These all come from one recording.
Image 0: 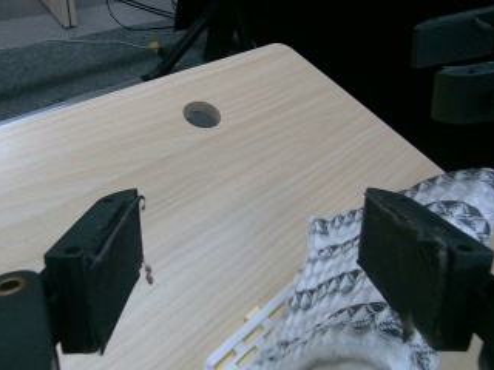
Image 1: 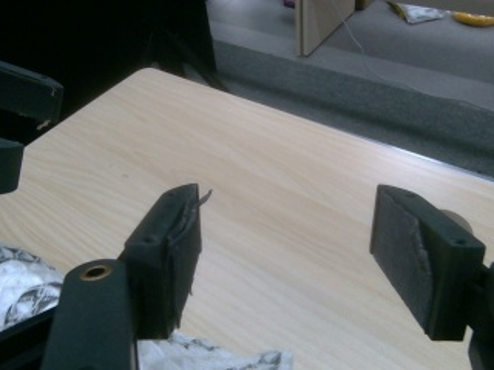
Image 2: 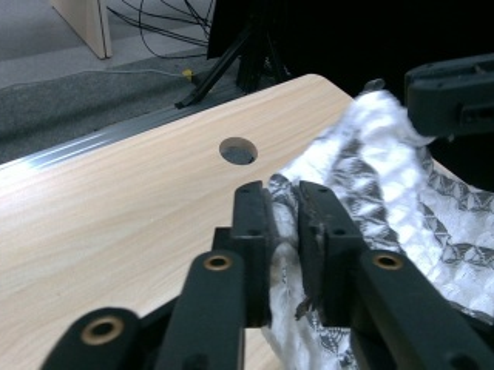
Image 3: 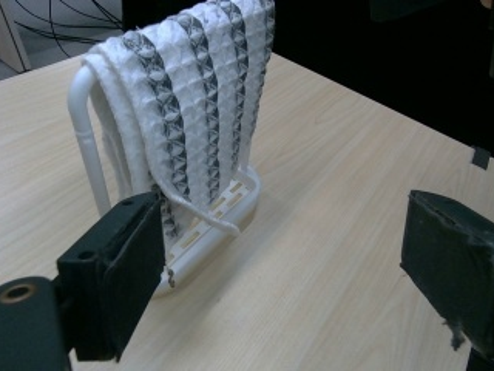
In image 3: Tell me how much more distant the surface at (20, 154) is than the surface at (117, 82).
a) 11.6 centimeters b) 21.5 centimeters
b
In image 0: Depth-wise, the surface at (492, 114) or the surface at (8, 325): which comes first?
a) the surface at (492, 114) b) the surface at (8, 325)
b
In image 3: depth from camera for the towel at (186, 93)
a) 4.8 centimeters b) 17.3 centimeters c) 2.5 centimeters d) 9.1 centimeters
b
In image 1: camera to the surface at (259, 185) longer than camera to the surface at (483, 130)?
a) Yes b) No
b
